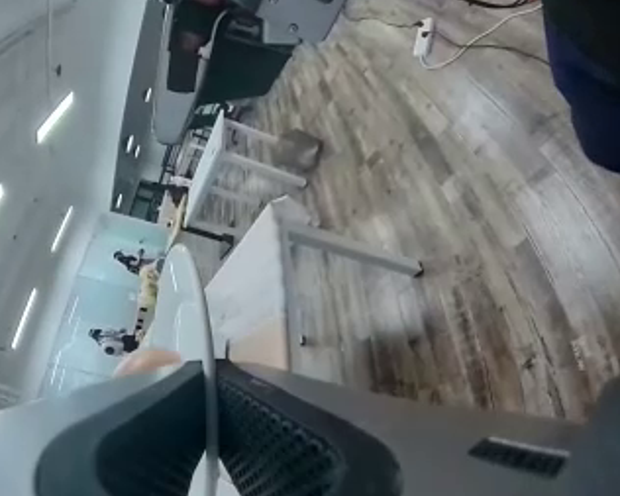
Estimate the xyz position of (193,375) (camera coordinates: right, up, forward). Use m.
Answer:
(-0.038, -0.046, 0.094)

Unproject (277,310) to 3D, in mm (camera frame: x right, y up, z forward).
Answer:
(-73, -152, 718)

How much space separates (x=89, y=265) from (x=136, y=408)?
553.3 centimetres

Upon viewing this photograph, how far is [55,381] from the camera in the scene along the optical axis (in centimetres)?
370.2

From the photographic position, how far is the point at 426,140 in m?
1.409

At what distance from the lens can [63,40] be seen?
2.737 metres

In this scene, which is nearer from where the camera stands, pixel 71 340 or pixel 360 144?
pixel 360 144

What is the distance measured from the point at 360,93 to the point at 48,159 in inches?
201.90

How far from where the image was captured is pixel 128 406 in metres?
0.064

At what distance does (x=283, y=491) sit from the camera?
0.077 m

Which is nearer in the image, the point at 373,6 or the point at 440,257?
the point at 440,257

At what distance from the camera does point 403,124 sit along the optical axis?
1.555 metres

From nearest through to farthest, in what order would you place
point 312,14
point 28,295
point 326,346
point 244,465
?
point 244,465 → point 312,14 → point 326,346 → point 28,295

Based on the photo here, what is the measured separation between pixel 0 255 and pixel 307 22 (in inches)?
221.98

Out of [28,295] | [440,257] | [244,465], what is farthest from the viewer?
[28,295]

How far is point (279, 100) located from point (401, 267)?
2692 mm

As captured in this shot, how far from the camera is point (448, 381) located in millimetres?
1076

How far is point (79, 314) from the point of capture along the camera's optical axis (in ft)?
13.206

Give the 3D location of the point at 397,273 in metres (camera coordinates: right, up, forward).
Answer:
(0.396, -0.116, 1.413)

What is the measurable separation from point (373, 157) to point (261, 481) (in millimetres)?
1768

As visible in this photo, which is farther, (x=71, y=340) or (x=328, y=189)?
(x=71, y=340)

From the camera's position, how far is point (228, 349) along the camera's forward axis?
89.9 cm

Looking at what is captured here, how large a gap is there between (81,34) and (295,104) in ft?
12.016
